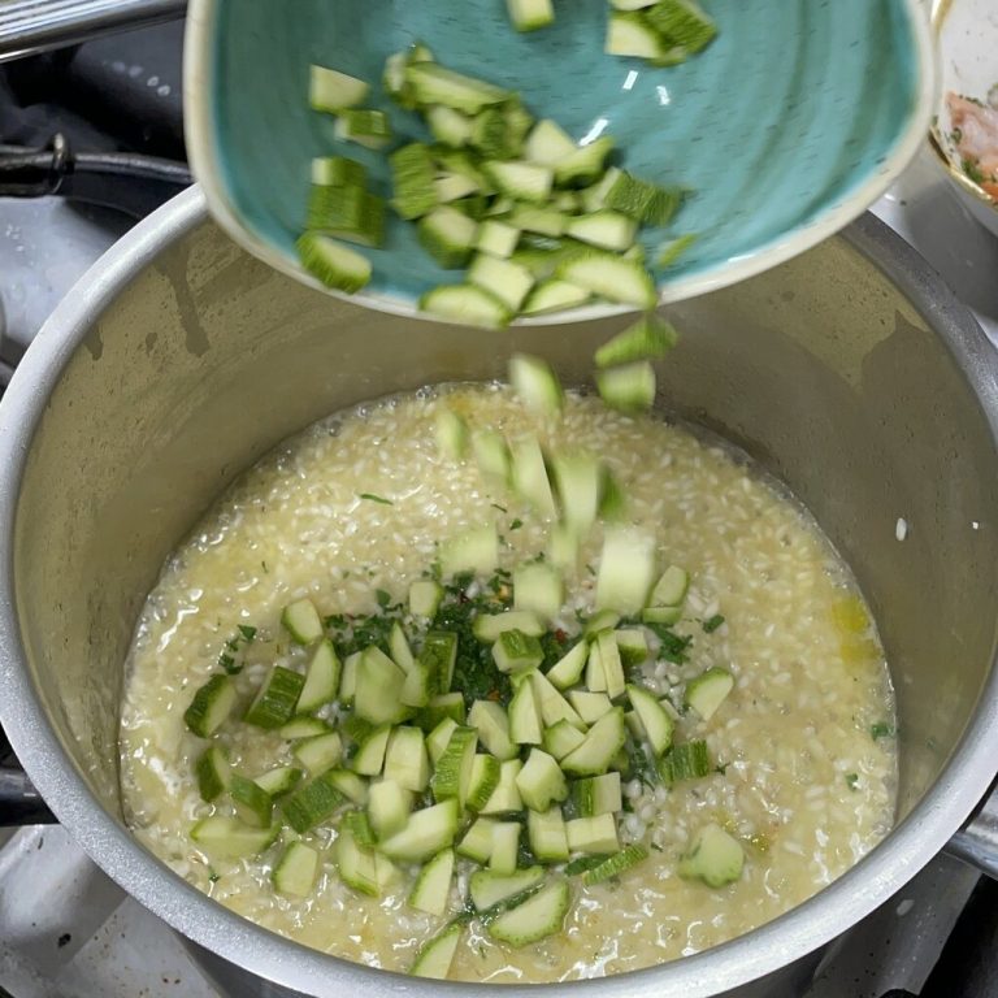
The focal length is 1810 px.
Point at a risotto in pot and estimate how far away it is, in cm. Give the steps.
Position in the image: (506, 691)
Edge pixels: (126, 681), (890, 707)
Apparent size = √((890 - 126)² + (707 - 681)²) = 764 px
Physical size ≈ 23.5 cm
Distance from the camera = focal length · physical size / apparent size = 1810 · 23.5 / 764 = 55.7 cm
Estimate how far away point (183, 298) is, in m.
0.53
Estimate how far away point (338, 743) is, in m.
0.55
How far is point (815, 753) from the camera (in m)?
0.55
